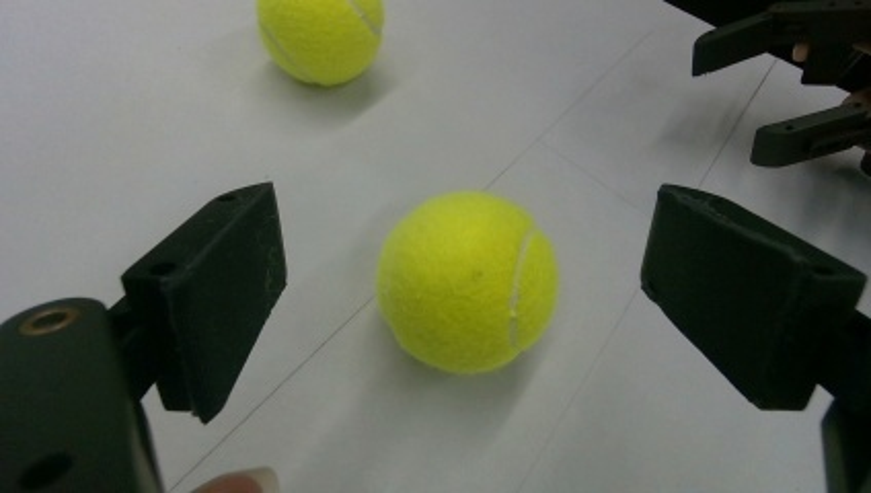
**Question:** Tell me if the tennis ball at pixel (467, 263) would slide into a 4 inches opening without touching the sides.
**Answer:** yes

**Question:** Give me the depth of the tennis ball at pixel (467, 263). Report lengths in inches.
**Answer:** 5.5 inches

